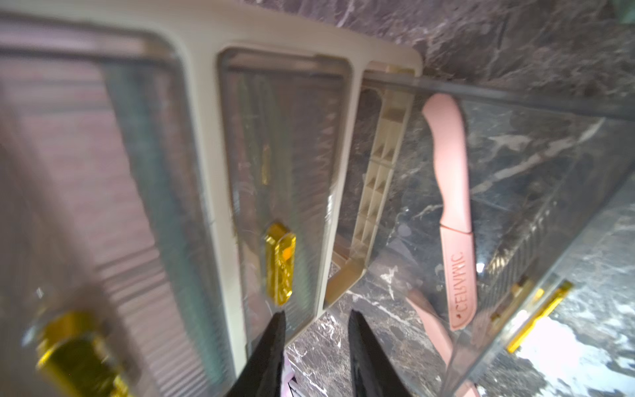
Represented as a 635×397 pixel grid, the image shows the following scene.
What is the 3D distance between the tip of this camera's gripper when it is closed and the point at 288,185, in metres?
0.060

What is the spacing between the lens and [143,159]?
0.217ft

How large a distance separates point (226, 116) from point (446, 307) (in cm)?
22.9

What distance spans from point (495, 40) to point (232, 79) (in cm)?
15.6

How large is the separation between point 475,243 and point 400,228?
6.0 centimetres

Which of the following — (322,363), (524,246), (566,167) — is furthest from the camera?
(322,363)

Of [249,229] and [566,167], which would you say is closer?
[249,229]

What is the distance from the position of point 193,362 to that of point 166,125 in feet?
0.361

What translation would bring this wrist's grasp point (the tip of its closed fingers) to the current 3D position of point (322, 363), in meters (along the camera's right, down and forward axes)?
(0.013, 0.234, 0.317)

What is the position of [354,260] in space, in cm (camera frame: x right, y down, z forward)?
(4.4, 6.4, 24.7)

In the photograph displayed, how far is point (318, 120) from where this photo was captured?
4.21 inches

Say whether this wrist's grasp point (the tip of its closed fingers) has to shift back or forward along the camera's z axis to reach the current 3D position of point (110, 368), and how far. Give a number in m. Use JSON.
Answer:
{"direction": "back", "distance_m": 0.021}

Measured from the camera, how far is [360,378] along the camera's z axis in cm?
7.6

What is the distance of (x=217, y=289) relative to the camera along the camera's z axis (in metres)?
0.103

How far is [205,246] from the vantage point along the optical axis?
90mm

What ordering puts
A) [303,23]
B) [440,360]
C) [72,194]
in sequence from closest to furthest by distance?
[72,194], [303,23], [440,360]

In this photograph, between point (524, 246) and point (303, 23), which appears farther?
point (524, 246)

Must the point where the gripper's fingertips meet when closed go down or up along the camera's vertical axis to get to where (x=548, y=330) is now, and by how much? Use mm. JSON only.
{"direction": "down", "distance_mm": 33}

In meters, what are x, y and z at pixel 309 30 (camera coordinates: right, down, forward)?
(-0.002, -0.061, 0.086)

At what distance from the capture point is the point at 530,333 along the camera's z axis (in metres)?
0.161

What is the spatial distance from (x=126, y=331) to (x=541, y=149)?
8.67 inches

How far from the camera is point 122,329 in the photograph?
0.257ft

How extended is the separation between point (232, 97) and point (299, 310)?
0.153 m

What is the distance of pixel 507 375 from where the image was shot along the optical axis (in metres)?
0.180

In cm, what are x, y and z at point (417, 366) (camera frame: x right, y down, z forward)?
(11.5, 17.4, 24.7)

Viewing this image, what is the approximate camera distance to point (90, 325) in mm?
68

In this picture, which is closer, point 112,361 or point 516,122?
point 112,361
